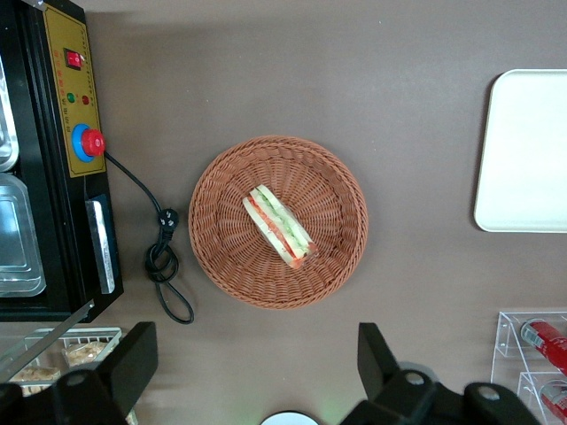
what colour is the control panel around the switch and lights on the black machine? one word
Yellow

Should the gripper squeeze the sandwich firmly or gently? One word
Gently

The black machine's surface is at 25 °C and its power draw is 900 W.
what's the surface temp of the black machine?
25 °C

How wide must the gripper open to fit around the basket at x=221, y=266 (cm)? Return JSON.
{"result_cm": 29.0}

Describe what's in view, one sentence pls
A wrapped sandwich sits in a round wicker basket on a grey surface, with a black machine and its coiled cable on the left, a white tray on the right and red cans in a clear holder at the lower right.

